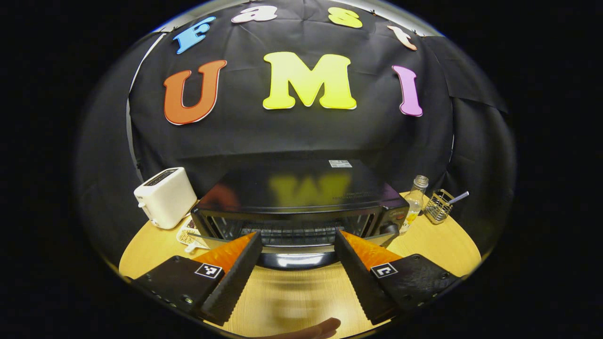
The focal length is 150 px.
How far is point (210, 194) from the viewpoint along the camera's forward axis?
216 mm

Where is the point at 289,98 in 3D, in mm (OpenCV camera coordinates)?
(-34, -286, 453)

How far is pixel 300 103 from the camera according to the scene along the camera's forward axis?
46.2cm

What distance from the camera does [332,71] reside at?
41.9 centimetres

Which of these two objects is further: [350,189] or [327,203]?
[350,189]

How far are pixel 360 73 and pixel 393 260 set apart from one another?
2.058ft

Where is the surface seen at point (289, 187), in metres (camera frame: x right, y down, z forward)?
(-0.016, 0.026, 0.238)

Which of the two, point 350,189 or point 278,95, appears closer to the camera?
point 350,189

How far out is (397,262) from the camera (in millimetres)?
64

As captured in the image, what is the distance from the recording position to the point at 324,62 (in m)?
0.40

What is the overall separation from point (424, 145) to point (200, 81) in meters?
1.04

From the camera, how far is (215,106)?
43.3cm

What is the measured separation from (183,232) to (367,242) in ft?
1.55

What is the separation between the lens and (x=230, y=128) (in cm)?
46.8

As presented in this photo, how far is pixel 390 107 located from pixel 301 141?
1.302 ft

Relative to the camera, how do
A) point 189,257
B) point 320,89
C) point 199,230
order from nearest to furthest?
point 199,230, point 189,257, point 320,89

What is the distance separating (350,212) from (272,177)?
0.508ft

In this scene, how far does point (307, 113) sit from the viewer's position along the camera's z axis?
1.552ft

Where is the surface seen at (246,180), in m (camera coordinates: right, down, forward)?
(-0.098, 0.016, 0.268)

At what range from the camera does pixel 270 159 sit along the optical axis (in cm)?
51.1

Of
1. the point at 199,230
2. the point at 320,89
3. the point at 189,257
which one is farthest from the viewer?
the point at 320,89

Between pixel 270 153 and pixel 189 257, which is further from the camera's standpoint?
pixel 270 153

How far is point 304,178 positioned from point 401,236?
338 millimetres
